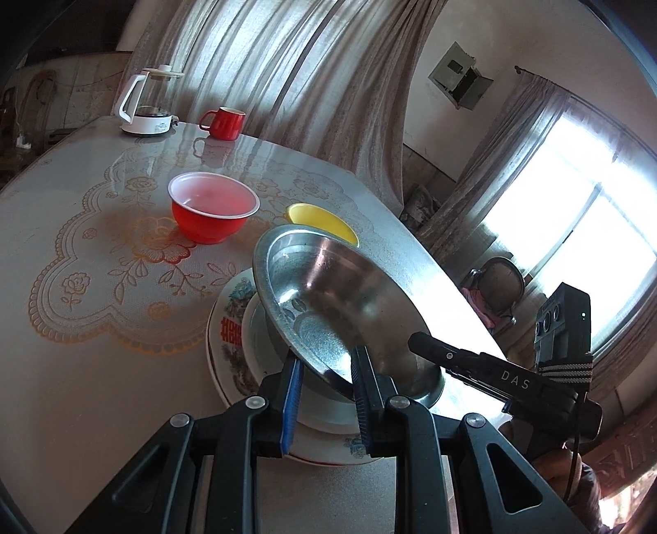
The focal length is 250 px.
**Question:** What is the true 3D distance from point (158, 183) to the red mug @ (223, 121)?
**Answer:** approximately 355 millimeters

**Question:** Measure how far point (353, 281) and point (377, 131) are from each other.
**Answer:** approximately 1874 millimeters

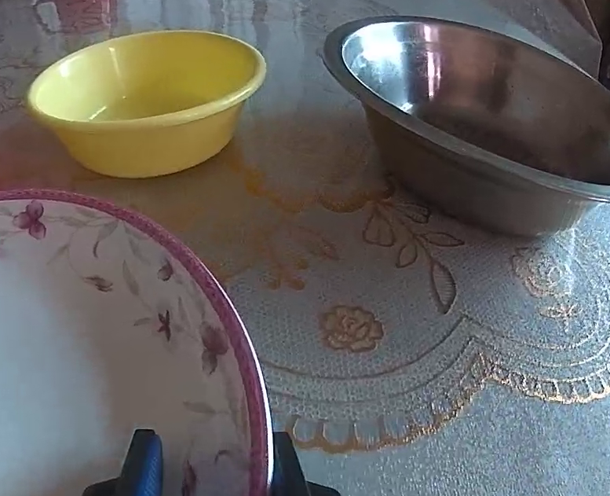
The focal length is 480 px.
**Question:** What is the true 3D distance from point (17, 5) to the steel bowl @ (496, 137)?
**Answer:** approximately 575 millimeters

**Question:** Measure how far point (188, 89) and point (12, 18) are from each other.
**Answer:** approximately 373 millimeters

